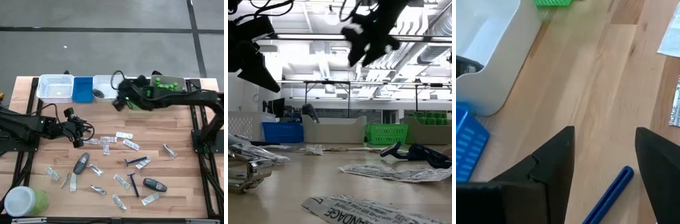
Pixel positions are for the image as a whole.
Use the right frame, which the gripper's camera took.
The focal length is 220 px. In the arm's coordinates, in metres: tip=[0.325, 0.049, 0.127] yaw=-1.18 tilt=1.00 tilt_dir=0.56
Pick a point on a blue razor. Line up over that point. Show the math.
Blue razor: pixel (606, 194)
Where the gripper would land: (630, 196)
Offset right in the image ≈ -0.021 m
Offset up in the image ≈ 0.002 m
Image right, in the arm's axes = (cos(yaw), sin(yaw)) = (cos(-1.18), sin(-1.18)) = (0.381, -0.925)
Image up, in the arm's axes = (-sin(yaw), cos(yaw)) = (0.925, 0.381)
Move = offset right × image right + offset up × image up = -0.021 × (0.381, -0.925) + 0.002 × (0.925, 0.381) = (-0.006, 0.020) m
Goal = tip + move = (0.325, 0.049) + (-0.006, 0.020) = (0.319, 0.069) m
Length of the move = √((-0.006)² + 0.020²) = 0.021 m
Lined up before the move (within 0.02 m)? 0.021 ≥ 0.02, so no
